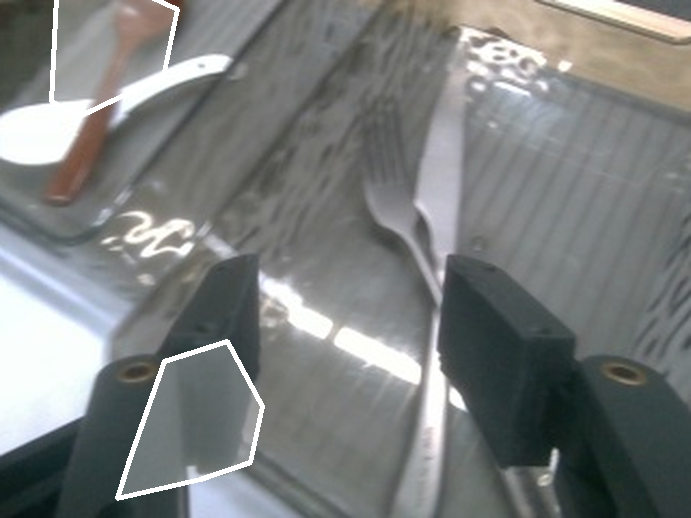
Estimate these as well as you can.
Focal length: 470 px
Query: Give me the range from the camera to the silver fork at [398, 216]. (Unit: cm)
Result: approx. 23.1 cm
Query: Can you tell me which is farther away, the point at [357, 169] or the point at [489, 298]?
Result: the point at [357, 169]
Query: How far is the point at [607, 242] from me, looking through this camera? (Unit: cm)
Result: approx. 22.7 cm
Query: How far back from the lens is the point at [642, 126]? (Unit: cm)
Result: approx. 25.4 cm
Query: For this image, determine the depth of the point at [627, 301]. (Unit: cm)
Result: approx. 21.6 cm
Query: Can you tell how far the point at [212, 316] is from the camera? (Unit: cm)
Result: approx. 7.6 cm
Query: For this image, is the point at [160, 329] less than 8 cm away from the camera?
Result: no
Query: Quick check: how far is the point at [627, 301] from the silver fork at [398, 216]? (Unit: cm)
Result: approx. 10.7 cm
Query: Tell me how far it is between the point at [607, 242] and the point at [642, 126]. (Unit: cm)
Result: approx. 7.4 cm
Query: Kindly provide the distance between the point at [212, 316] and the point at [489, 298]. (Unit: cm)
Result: approx. 4.7 cm
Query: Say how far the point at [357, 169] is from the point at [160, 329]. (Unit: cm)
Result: approx. 14.0 cm
